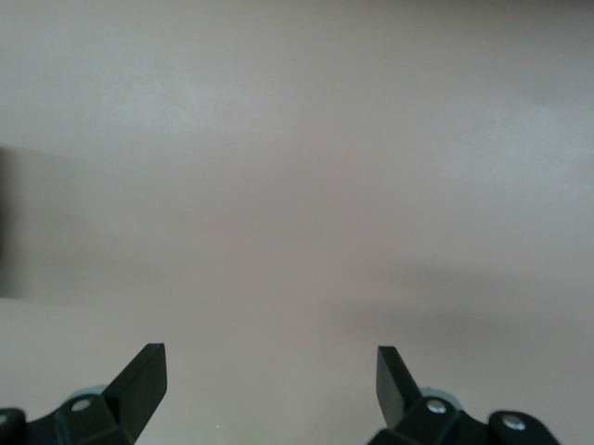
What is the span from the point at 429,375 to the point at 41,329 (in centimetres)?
68.0

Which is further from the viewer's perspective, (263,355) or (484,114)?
(263,355)

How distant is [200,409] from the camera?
0.637 m

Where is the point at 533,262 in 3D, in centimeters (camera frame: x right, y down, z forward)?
(37.7, 6.3, 57.5)

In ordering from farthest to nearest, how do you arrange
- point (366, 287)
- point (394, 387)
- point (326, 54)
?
point (366, 287) > point (326, 54) > point (394, 387)

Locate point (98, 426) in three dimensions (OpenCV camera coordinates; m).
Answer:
(-0.057, 0.058, 0.101)

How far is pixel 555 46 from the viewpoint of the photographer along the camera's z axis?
0.523m

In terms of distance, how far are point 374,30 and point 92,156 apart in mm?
481

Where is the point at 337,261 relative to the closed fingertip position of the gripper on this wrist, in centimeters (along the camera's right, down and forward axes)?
(7.3, 0.2, 42.2)

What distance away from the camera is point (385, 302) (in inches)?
23.38

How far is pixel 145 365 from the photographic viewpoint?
0.429ft

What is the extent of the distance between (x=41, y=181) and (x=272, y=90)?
1.333 feet

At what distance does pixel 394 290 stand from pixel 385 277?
0.090 ft

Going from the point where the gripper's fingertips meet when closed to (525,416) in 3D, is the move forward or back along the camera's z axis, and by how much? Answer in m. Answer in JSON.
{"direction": "back", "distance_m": 0.064}

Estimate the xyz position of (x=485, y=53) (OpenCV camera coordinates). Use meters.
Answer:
(0.277, -0.254, 0.528)

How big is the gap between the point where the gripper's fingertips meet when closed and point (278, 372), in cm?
49.8

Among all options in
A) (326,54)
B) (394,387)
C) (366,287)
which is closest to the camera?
(394,387)

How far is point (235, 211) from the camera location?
579 mm

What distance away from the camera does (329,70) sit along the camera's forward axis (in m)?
0.540

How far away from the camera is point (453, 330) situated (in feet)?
1.959

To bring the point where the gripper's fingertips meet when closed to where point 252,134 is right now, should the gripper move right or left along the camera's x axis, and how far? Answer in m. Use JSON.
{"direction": "left", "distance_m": 0.062}

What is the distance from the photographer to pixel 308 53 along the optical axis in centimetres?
53.7

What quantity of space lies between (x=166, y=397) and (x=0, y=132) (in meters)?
0.522

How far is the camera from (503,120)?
54.2cm

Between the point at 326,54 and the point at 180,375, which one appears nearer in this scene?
the point at 326,54

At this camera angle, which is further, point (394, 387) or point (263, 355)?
point (263, 355)

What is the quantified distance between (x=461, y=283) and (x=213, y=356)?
0.436 metres
